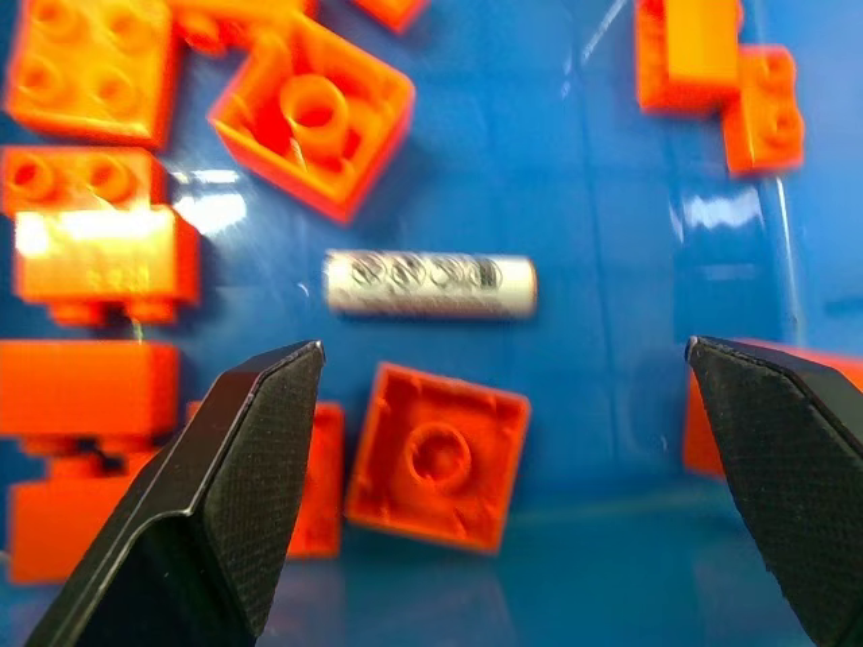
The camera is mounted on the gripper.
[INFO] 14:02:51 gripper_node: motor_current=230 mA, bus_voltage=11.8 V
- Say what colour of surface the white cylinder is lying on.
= a blue surface
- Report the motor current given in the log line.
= 230 mA
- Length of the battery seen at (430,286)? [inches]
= 2.0
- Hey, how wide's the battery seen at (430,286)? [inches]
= 0.6
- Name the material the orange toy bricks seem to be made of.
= plastic
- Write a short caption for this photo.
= Gripper above a battery and orange toy bricks
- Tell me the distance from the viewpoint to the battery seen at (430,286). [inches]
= 4.9
